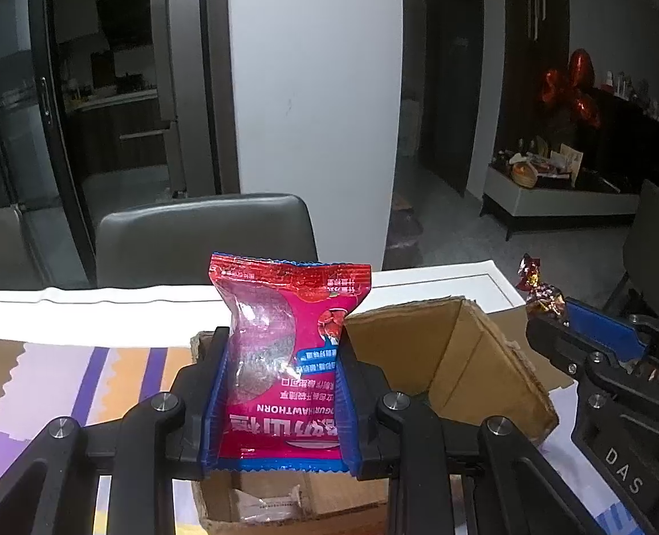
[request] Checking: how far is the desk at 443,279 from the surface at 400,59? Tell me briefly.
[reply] Straight line: 35.6 inches.
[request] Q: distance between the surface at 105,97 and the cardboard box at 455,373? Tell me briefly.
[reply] It's about 139.2 inches.
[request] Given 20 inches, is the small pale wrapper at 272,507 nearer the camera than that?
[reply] Yes
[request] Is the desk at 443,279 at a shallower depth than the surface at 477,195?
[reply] Yes
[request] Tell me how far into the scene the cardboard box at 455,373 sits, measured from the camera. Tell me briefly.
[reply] It's roughly 12.7 inches from the lens.
